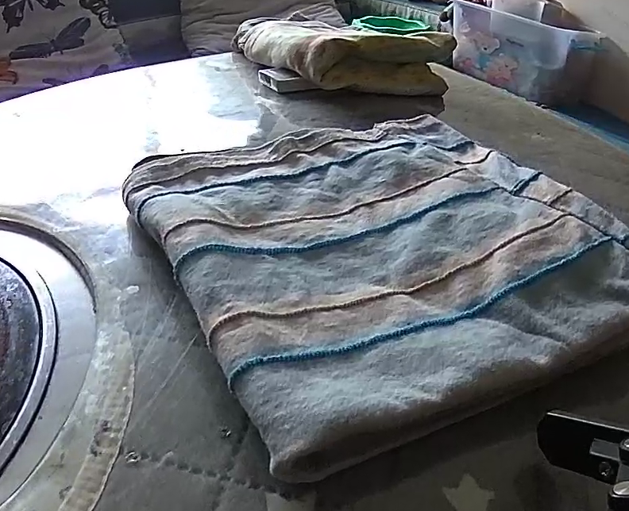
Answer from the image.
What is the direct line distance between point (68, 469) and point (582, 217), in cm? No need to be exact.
25cm
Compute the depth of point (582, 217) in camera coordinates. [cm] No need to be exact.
27cm
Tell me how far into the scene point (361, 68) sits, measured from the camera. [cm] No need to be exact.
52cm
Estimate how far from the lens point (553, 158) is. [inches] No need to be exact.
18in
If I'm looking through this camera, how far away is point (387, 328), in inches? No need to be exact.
9in
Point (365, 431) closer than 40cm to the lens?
yes
